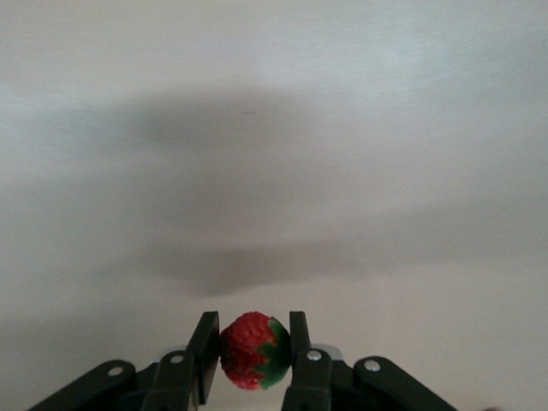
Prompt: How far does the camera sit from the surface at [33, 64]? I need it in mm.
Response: About 196 mm.

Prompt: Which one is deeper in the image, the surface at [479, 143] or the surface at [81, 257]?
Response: The surface at [81, 257].

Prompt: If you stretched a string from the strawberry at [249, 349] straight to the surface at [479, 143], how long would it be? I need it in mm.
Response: About 180 mm.

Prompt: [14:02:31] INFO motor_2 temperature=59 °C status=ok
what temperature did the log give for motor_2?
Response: 59 °C

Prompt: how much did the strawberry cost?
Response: i can't tell what it cost from a photo.

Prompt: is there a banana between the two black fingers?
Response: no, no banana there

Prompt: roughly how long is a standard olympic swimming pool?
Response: an olympic pool is 50 metres long.

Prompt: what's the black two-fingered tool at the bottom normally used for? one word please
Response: gripping

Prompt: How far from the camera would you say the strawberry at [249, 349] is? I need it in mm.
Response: About 135 mm.

